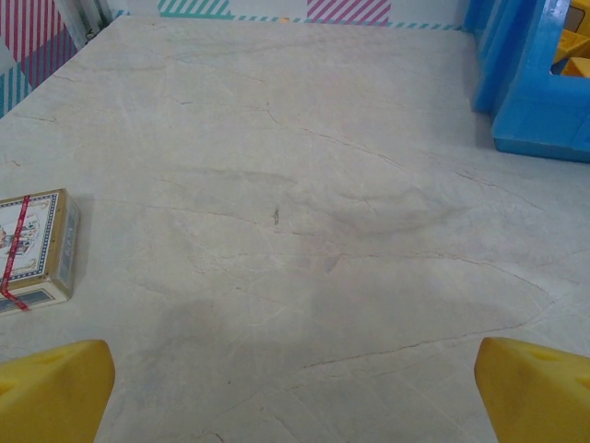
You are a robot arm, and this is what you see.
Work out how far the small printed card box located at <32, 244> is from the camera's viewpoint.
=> The camera is 168 mm from the small printed card box located at <32, 244>.
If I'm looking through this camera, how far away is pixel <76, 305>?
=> It's 168 mm away.
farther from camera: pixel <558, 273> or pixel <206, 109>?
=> It would be pixel <206, 109>.
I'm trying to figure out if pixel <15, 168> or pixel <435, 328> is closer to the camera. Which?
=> Pixel <435, 328> is closest.
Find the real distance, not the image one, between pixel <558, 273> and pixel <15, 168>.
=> Around 318 mm.
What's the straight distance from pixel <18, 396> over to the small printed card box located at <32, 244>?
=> Roughly 128 mm.
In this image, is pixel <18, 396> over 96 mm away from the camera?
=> No.
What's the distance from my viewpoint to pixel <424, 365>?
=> It's about 147 mm away.
